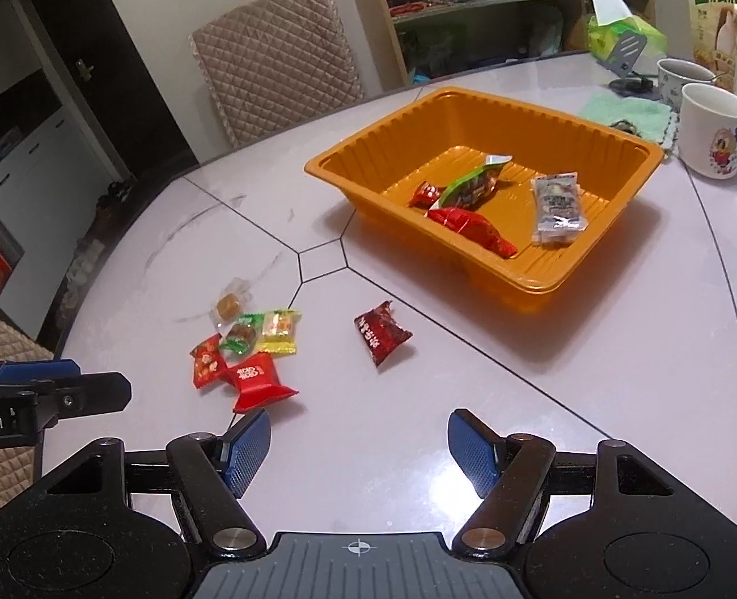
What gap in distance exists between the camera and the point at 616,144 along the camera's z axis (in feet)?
1.04

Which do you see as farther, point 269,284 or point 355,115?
point 355,115

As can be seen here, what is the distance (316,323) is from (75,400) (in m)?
0.22

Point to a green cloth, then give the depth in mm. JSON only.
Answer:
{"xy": [629, 112], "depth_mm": 408}

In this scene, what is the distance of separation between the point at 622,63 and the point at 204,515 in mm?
677

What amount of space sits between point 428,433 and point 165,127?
3.14 metres

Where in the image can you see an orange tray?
(348, 178)

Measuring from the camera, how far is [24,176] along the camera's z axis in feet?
5.90

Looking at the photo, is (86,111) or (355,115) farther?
(86,111)

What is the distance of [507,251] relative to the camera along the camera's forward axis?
0.34 metres

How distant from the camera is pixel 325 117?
0.65m

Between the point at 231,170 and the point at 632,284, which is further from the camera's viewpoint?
the point at 231,170

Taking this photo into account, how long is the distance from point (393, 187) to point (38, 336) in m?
2.22

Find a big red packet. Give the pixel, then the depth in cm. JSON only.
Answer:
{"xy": [258, 381], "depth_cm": 29.1}

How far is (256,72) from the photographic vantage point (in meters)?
1.08

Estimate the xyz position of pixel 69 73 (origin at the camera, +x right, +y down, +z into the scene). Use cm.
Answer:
(-217.2, -168.9, 220.6)

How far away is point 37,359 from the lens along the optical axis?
0.82 m

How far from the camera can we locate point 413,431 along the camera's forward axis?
266 mm

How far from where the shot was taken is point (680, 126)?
34.1 centimetres

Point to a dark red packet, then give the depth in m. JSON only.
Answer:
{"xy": [380, 331], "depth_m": 0.310}

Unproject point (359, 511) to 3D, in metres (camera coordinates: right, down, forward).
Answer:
(-0.005, 0.130, 0.239)
